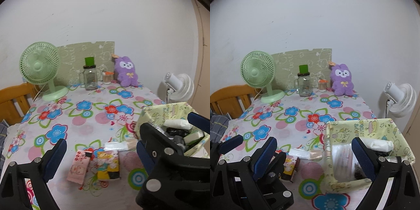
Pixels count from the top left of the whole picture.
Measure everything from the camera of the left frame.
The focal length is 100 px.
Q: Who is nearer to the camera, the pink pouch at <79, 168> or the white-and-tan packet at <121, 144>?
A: The closer one is the pink pouch.
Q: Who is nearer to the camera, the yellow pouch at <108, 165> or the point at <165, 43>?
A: The closer one is the yellow pouch at <108, 165>.
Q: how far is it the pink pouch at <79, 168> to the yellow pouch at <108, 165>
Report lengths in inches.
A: Roughly 2.7 inches.
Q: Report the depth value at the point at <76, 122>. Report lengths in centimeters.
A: The camera is 33.7 centimeters from the point at <76, 122>.
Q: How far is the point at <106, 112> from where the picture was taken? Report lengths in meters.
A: It's about 0.382 meters away.
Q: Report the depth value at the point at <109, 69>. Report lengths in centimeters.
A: Around 66.4 centimeters.
